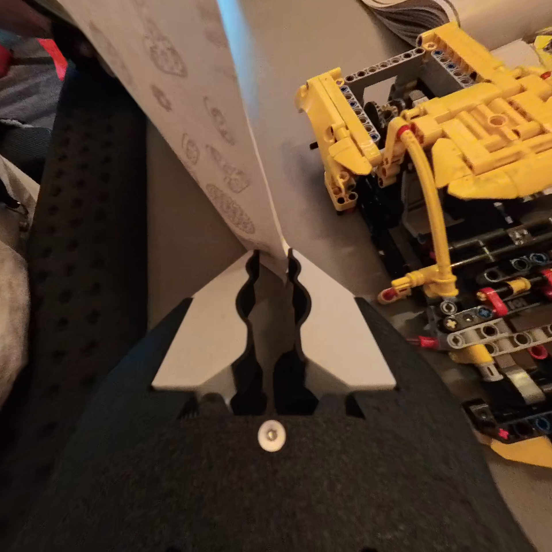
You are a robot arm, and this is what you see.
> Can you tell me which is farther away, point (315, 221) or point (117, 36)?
Point (315, 221)
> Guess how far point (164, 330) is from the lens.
80 millimeters
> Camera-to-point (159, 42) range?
72 millimeters
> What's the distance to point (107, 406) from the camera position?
59 millimeters
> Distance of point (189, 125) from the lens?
92 millimeters
